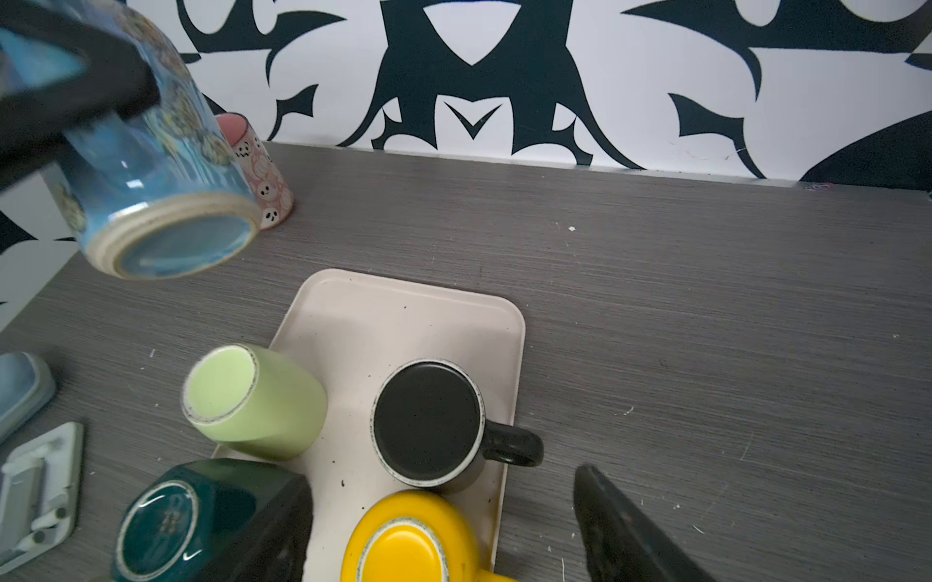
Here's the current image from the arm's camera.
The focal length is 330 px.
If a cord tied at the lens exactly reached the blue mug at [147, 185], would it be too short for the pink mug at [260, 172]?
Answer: yes
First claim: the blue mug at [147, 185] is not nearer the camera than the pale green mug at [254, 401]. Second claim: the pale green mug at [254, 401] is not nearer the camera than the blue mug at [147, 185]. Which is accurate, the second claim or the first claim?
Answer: the second claim
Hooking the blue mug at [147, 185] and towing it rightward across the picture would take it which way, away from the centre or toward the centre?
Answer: toward the centre
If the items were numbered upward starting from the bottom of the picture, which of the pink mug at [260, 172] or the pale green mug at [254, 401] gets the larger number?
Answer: the pink mug
